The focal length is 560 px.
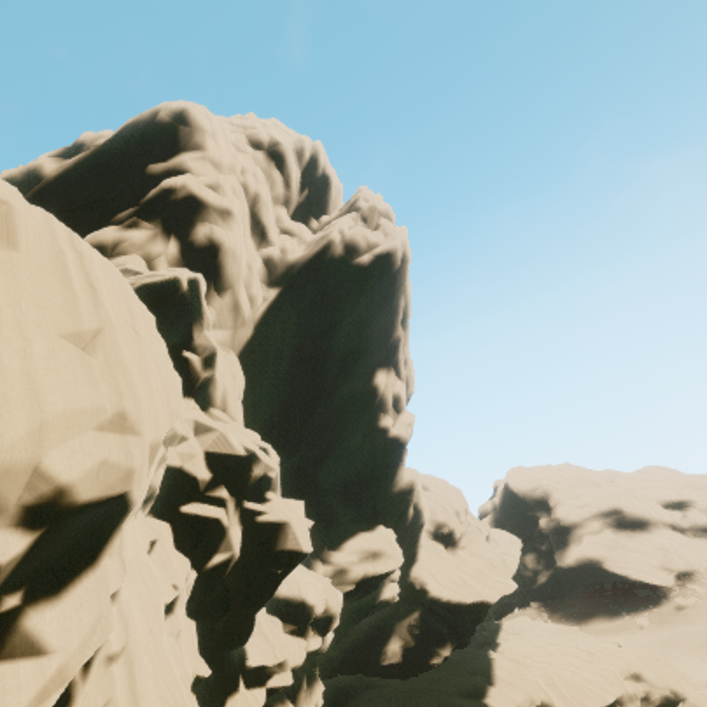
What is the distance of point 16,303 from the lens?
25.1 feet

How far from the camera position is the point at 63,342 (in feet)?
25.8

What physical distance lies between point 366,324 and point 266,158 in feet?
40.3

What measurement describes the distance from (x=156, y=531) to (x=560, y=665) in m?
41.2

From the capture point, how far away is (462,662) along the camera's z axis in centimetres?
4448

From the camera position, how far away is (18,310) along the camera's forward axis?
7599mm

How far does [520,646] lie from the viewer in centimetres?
5046

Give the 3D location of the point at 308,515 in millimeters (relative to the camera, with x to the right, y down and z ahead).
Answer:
(-2828, 9446, 33731)

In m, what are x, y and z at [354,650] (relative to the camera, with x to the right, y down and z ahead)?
(-0.23, 20.44, 40.76)

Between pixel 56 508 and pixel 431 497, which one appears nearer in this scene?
pixel 56 508

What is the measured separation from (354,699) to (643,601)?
173 feet

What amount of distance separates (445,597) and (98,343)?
1465 inches

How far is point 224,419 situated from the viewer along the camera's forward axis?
2066 cm

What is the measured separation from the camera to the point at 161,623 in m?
9.89

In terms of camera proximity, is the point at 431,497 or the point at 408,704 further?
the point at 431,497

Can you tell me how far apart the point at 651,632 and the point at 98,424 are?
8127 cm

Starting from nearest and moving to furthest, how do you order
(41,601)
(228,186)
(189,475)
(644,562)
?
(41,601), (189,475), (228,186), (644,562)

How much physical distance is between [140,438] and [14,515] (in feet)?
7.39

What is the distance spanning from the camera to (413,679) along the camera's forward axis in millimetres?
44450

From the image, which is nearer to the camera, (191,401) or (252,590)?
(252,590)

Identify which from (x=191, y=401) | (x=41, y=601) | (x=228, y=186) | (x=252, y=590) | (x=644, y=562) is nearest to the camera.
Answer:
(x=41, y=601)

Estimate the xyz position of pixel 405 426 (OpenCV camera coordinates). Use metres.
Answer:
(3.38, 4.97, 40.71)

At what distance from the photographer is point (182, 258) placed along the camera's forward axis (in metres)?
23.8
